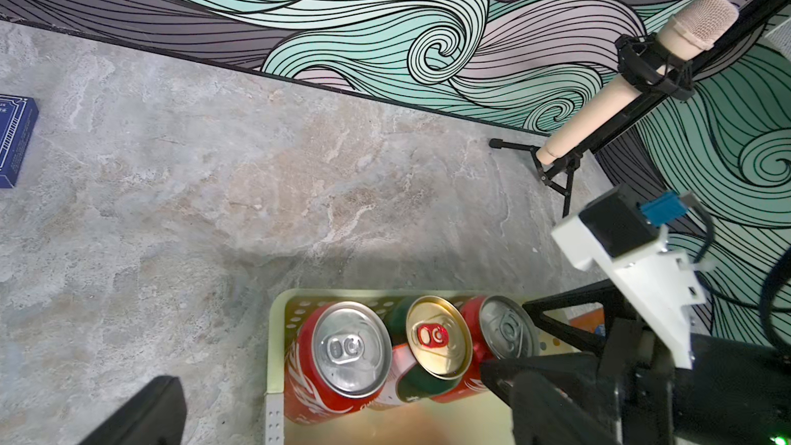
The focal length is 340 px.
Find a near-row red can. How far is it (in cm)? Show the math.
Pixel: (340, 352)
Edge pixels: (285, 363), (390, 363)
Apparent size = 390 − 285 = 105 px
True size ≈ 6.7 cm
Depth = focal length × true size ÷ apparent size = 340 × 6.7 ÷ 105 = 21.7 cm
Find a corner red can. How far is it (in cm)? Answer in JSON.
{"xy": [500, 324], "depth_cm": 26.4}
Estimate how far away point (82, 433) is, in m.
0.237
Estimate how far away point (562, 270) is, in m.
0.505
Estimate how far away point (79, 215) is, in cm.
31.1
